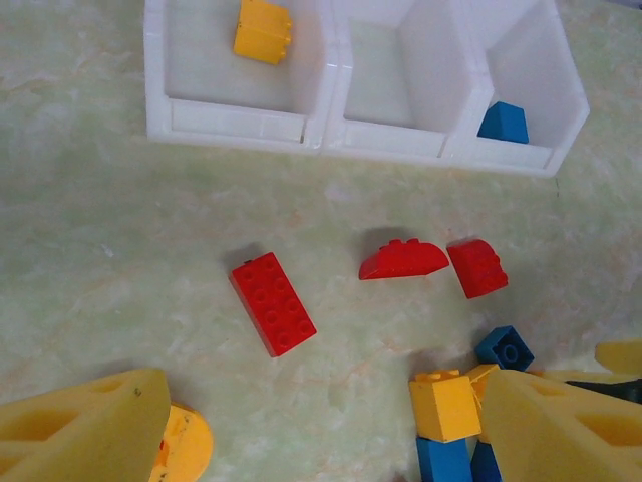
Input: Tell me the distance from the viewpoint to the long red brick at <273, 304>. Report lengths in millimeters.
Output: Around 259 mm
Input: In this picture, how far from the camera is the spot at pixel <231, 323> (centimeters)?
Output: Around 26.7 cm
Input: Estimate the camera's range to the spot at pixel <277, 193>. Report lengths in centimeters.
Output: Around 30.8 cm
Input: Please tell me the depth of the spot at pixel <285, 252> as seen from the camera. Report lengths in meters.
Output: Around 0.295 m
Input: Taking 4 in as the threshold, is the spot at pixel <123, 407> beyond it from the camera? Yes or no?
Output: No
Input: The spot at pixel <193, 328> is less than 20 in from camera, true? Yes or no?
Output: Yes
